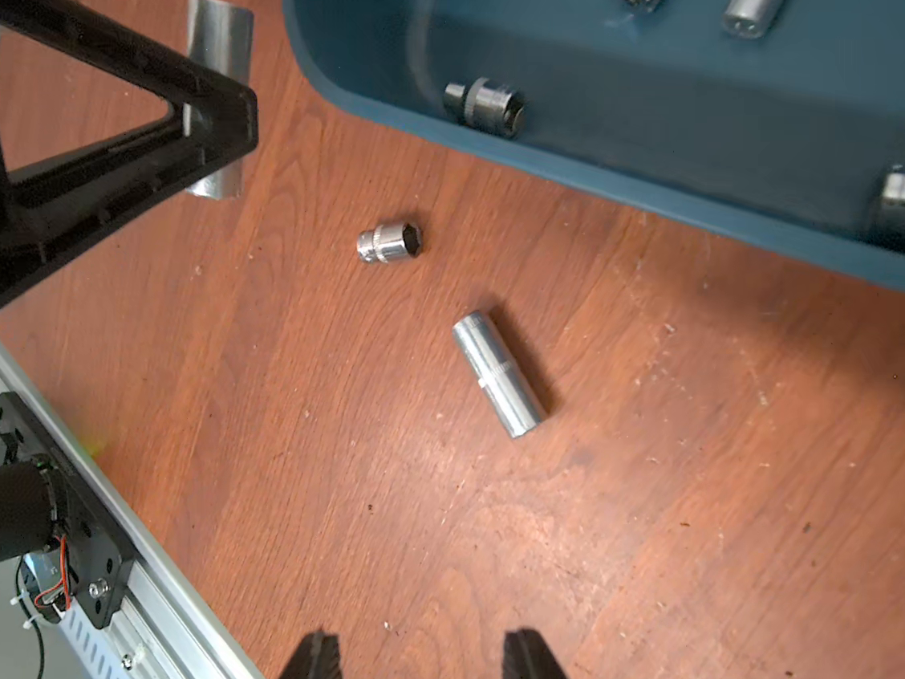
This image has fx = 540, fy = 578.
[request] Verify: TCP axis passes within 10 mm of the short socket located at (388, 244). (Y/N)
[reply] N.
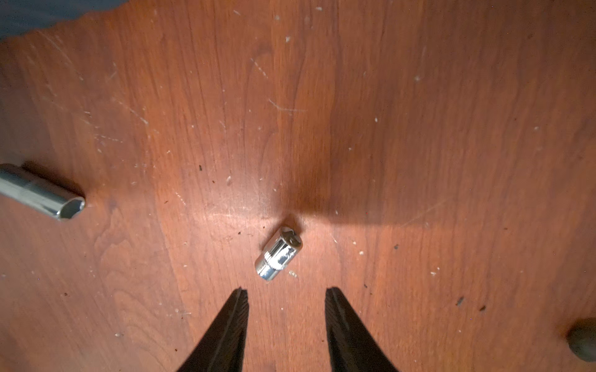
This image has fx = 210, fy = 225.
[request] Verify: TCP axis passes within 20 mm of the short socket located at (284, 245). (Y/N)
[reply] Y.
